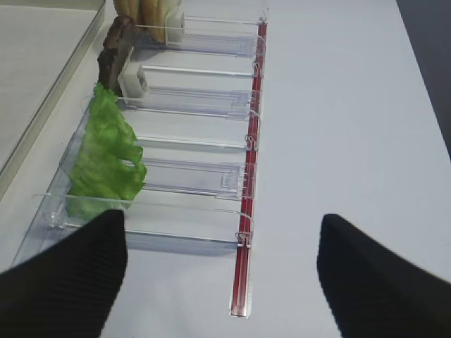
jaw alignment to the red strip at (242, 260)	14mm to the right, then 119mm down.
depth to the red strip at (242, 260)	291mm.
